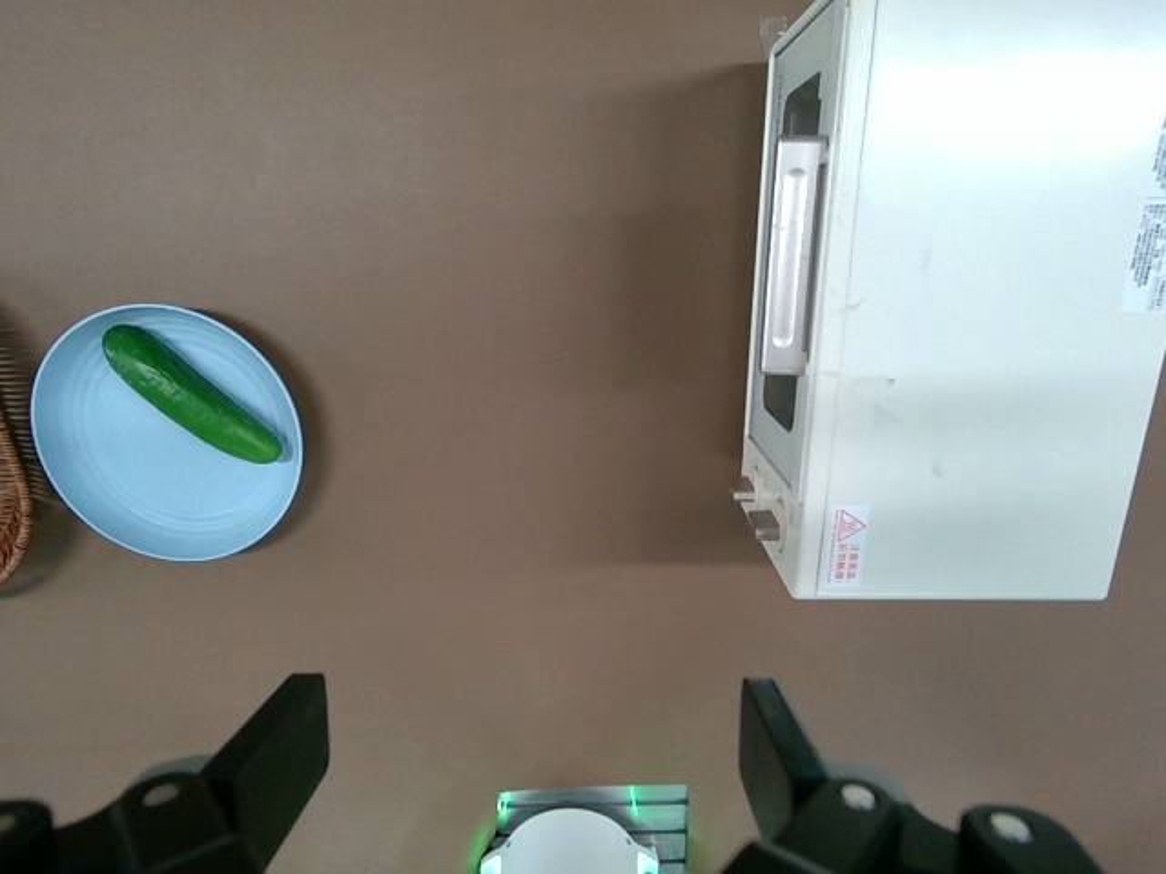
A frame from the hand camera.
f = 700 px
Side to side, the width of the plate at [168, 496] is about 228 millimeters.
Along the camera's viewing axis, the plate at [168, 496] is 624 millimeters out.
